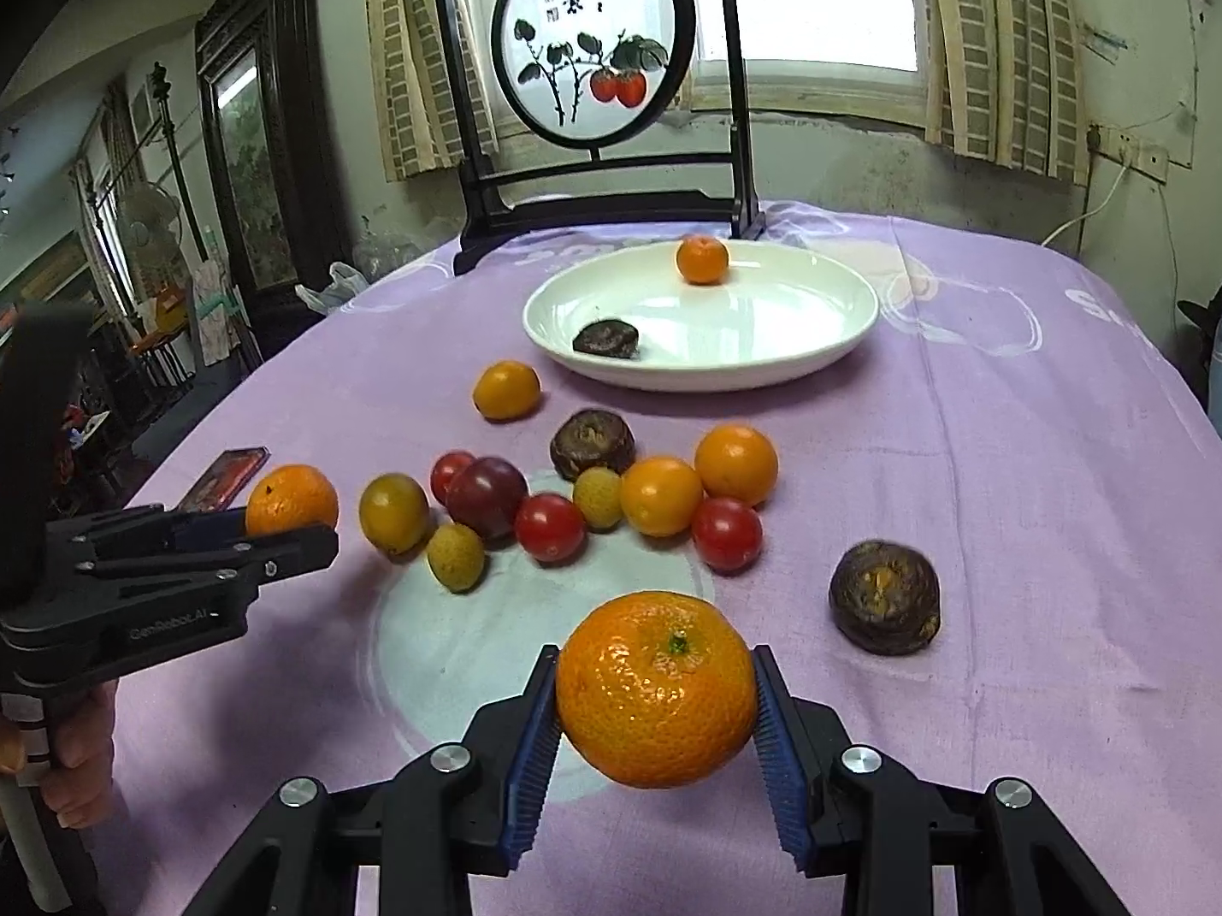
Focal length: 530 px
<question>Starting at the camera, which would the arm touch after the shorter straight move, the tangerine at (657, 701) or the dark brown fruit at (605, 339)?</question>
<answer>The tangerine</answer>
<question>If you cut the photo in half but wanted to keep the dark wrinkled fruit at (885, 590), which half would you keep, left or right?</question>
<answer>Right</answer>
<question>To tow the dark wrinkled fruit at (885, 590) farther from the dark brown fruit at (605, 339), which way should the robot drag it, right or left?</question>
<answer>Right</answer>
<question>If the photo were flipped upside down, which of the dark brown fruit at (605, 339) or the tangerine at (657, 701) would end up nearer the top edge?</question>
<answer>The tangerine</answer>
